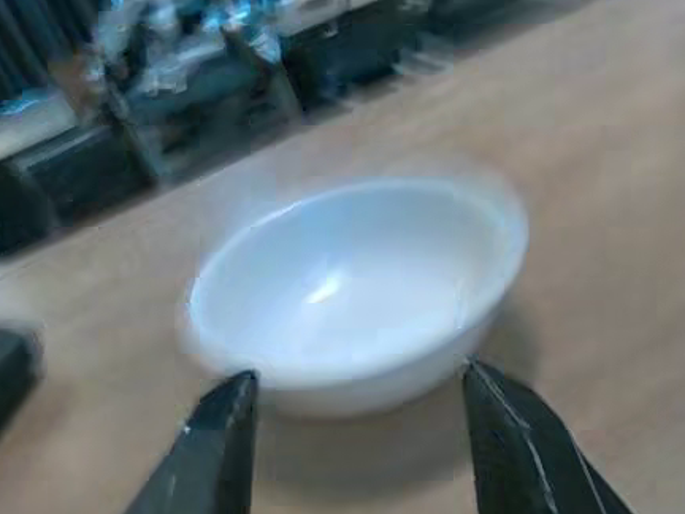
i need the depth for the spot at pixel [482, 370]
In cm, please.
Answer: 10 cm from the camera.
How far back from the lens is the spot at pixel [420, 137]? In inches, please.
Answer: It's about 20 in away.
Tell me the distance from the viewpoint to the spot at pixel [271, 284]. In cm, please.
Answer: Looks like 34 cm.
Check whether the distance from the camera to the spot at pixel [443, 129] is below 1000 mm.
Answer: yes
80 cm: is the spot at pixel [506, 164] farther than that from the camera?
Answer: no
